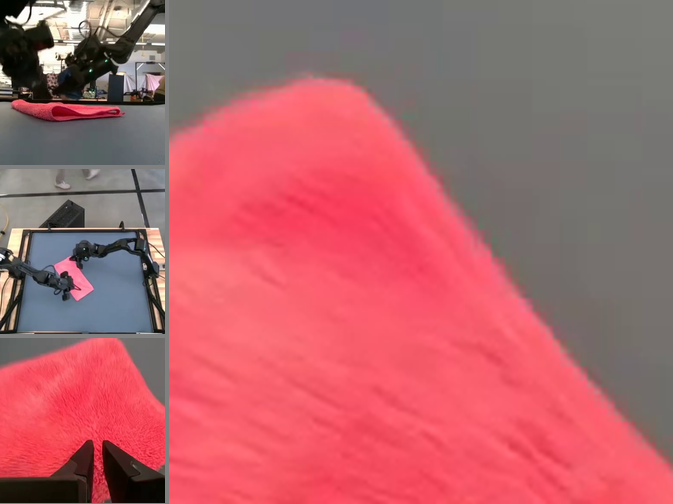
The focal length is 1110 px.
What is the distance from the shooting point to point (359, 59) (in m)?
0.27

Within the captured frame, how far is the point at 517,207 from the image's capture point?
22.2 cm

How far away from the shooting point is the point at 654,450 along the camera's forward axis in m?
0.18

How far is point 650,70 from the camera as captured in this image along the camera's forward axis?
25.1 cm
